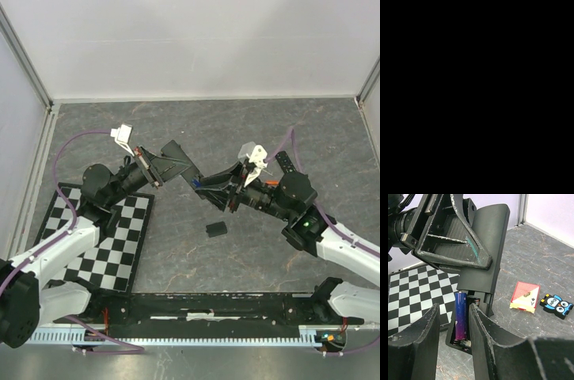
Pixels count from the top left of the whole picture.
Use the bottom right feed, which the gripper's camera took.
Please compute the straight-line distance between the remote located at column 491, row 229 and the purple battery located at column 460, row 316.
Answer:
8.9 centimetres
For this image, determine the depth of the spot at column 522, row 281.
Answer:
56.6 centimetres
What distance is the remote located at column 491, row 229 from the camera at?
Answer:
16.6 centimetres
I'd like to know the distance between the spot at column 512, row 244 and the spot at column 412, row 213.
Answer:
56.3 centimetres
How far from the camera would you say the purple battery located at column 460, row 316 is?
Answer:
14.7 centimetres
